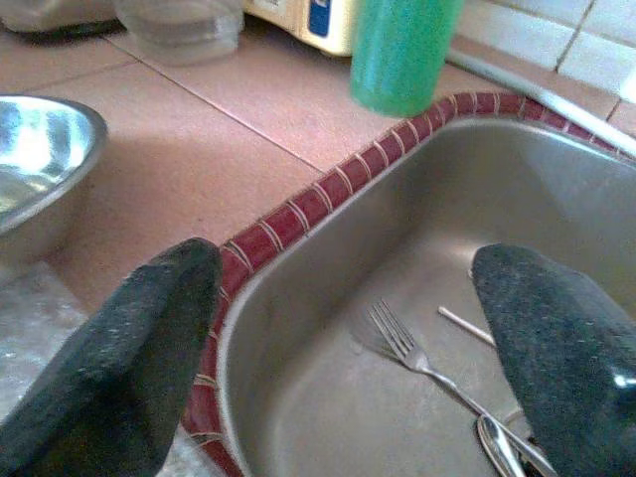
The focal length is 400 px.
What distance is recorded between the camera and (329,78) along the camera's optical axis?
0.990 ft

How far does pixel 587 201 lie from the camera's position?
31.2cm

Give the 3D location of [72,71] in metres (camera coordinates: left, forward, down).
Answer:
(0.170, 0.272, -0.111)

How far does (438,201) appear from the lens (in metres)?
0.35

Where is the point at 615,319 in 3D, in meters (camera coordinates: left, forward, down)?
(-0.047, 0.064, 0.014)

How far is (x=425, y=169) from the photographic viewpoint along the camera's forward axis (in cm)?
30.3

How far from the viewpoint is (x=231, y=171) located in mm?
219

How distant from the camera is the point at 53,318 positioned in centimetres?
12.7

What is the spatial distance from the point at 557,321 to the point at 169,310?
0.07m

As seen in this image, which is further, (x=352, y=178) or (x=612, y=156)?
(x=612, y=156)

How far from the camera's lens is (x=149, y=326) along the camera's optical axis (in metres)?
0.06

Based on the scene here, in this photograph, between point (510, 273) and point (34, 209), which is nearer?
point (510, 273)

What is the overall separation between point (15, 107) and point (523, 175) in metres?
0.34

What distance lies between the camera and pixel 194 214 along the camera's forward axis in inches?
7.59

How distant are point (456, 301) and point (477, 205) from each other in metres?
0.09

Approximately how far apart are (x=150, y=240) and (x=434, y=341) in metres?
0.26

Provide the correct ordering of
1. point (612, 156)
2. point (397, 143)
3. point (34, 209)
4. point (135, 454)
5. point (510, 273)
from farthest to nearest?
point (612, 156), point (397, 143), point (34, 209), point (510, 273), point (135, 454)

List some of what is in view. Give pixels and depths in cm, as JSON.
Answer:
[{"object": "fork", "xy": [417, 352], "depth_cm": 33.0}]
